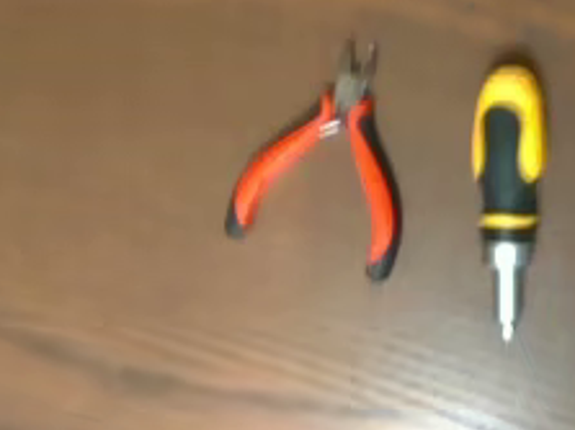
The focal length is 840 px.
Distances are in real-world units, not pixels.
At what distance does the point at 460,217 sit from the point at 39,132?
0.726ft

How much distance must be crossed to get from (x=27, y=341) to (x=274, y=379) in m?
0.135

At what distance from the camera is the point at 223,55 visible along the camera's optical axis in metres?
0.413

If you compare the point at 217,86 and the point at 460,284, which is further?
the point at 217,86

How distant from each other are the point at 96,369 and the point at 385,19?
227mm

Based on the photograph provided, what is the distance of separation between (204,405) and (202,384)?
10 millimetres

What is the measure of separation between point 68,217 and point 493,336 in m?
0.221

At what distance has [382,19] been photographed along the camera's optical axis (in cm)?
38.9

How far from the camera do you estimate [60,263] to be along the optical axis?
44.5cm

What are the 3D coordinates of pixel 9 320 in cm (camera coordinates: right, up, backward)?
(-14.3, -5.4, -45.5)

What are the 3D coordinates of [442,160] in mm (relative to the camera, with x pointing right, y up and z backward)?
(72, 25, -383)

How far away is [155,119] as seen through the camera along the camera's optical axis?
425mm

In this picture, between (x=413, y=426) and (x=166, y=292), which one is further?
(x=166, y=292)

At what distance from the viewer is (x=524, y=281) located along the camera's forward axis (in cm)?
37.5

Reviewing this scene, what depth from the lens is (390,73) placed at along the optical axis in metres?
0.389

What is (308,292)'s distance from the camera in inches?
15.98

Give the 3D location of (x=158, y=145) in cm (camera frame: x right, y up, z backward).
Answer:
(-6.4, 3.6, -42.6)

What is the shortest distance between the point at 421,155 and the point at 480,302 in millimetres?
72

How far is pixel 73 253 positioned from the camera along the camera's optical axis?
0.442 meters

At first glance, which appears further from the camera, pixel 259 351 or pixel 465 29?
pixel 259 351

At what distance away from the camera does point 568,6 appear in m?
0.363
